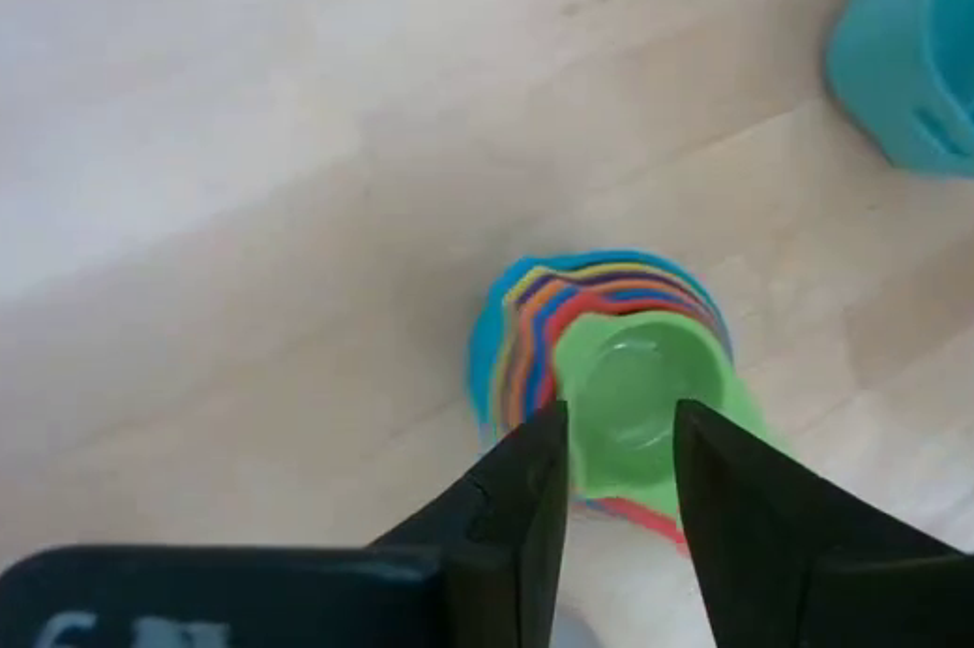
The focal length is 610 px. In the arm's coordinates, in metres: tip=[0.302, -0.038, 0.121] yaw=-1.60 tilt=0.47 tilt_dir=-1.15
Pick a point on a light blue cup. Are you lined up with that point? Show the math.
Light blue cup: at (958, 51)
Going straight down, the gripper lands at: (446, 321)
Error right in the picture ≈ 0.248 m
Error up in the picture ≈ 0.117 m
Picture right, in the arm's axes = (cos(yaw), sin(yaw)) = (cos(-1.60), sin(-1.60)) = (-0.029, -1.000)
Picture up, in the arm's axes = (-sin(yaw), cos(yaw)) = (1.000, -0.029)
Move = error right × picture right + error up × picture up = 0.248 × (-0.029, -1.000) + 0.117 × (1.000, -0.029) = (0.110, -0.251) m
Goal = tip + move = (0.302, -0.038) + (0.110, -0.251) = (0.412, -0.289) m
Distance to move = √(0.110² + (-0.251)²) = 0.274 m
Lined up (within 0.02 m)? 0.274 ≥ 0.02, so no
